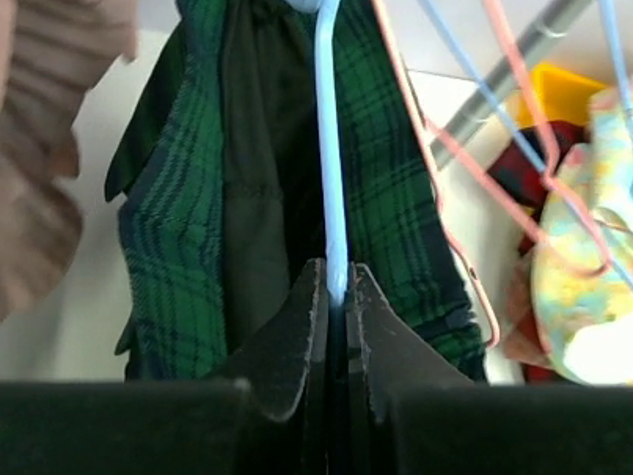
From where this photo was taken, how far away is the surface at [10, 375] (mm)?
552
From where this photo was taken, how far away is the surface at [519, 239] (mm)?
755
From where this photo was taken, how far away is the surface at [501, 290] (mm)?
720
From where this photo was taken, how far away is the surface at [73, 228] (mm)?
427
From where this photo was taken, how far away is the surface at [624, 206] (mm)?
578
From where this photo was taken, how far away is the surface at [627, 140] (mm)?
626
